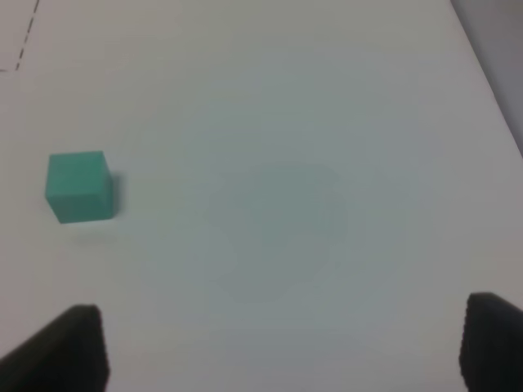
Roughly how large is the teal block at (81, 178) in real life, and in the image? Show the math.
Actual span ≈ 5.6 cm
Endpoints: (79, 152), (85, 221)
Apparent span = √((85 − 79)² + (221 − 152)²) = 69 px
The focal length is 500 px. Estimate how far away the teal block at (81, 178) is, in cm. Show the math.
Depth = focal length × actual span ÷ apparent span = 500 × 5.6 ÷ 69 = 40.6 cm
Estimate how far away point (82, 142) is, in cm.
45.5
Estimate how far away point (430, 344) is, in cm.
36.4
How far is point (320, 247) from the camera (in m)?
0.40
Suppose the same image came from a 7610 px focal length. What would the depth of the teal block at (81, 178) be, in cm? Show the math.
Depth = focal length × actual span ÷ apparent span = 7610 × 5.6 ÷ 69 = 617.6 cm
